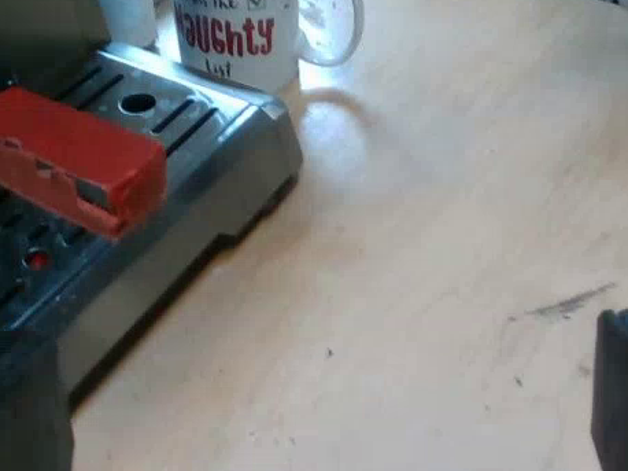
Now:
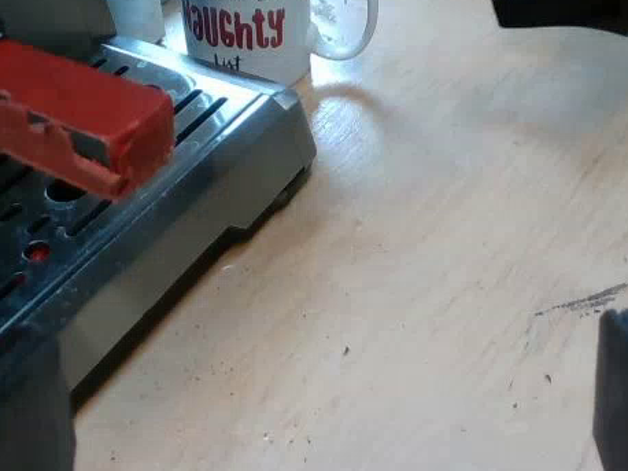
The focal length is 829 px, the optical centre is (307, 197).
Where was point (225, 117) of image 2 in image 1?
[216, 127]
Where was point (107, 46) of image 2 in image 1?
[102, 53]
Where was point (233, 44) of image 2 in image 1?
[224, 51]
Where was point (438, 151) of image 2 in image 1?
[419, 159]
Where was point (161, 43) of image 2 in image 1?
[154, 46]
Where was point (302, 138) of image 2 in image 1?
[289, 147]
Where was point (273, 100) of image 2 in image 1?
[262, 111]
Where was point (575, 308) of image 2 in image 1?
[546, 314]
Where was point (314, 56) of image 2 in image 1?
[302, 62]
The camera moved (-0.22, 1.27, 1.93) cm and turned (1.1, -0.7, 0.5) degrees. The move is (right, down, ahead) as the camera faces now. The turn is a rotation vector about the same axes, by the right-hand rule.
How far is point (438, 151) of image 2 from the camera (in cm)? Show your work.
Match in image 1: (419, 159)
Lens distortion: small
With the camera's turn undone = (419, 159) rotated by (-1.1, 0.7, -0.5) degrees = (429, 174)
Shift in y = 174 - 151 = 23 px
Pixels from centre = 174 - 197 = -23 px
Depth = (focal length * move down - pixels from centre * move ahead) / shift = (829 * 1.27 - (-23) * 1.93) / 23 = (1052.83 - (-44.39)) / 23 = 1097.22 / 23 = 47.7 cm
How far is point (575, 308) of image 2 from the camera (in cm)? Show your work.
Match in image 1: (546, 314)
Lens distortion: small
With the camera's turn undone = (546, 314) rotated by (-1.1, 0.7, -0.5) degrees = (559, 329)
Shift in y = 329 - 308 = 21 px
Pixels from centre = 329 - 197 = 132 px
Depth = (focal length * move down - pixels from centre * move ahead) / shift = (829 * 1.27 - 132 * 1.93) / 21 = (1052.83 - 254.76) / 21 = 798.07 / 21 = 38.0 cm
